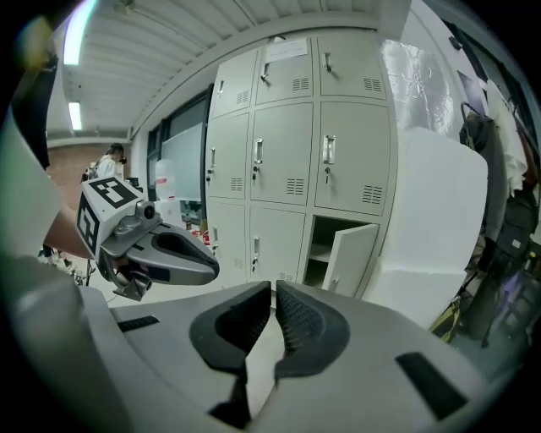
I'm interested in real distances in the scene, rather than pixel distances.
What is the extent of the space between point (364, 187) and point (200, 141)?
6.910 ft

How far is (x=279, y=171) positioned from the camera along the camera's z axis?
52.6 centimetres

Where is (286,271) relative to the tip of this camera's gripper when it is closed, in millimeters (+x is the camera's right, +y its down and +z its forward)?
(84, 225, 512)

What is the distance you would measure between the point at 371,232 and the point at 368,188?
16.5 cm

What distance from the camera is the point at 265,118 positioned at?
1.644 feet

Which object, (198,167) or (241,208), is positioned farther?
(198,167)

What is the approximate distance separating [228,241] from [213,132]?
65.5 cm

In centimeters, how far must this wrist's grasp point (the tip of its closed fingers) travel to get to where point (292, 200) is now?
45.0

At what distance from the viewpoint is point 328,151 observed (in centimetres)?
43.4

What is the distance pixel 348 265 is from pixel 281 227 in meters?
0.316

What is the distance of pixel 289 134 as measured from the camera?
1.561ft

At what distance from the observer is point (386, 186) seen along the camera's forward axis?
37.3 centimetres

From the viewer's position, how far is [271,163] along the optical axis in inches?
21.01

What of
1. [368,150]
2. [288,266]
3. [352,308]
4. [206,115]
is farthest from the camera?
[206,115]

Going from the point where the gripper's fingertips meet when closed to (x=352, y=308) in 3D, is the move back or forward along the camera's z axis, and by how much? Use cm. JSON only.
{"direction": "back", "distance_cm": 5.4}

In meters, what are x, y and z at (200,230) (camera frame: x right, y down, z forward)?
(-0.949, 0.179, 1.582)

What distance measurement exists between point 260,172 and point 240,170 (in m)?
0.117

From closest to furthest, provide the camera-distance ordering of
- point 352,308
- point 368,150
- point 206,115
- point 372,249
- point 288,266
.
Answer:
point 352,308
point 368,150
point 372,249
point 288,266
point 206,115

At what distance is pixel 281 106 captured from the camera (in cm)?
46.1

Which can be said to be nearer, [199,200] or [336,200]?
[336,200]

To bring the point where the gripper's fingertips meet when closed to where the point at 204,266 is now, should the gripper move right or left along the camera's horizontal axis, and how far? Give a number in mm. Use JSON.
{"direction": "left", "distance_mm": 71}

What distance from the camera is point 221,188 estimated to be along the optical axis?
679mm

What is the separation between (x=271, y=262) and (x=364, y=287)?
47.3cm

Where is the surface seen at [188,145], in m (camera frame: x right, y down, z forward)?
(-1.497, -1.275, 1.881)

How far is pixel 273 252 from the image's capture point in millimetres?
624

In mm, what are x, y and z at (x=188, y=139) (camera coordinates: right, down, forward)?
(-1483, -1382, 1856)

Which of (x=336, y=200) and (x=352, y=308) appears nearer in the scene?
(x=352, y=308)
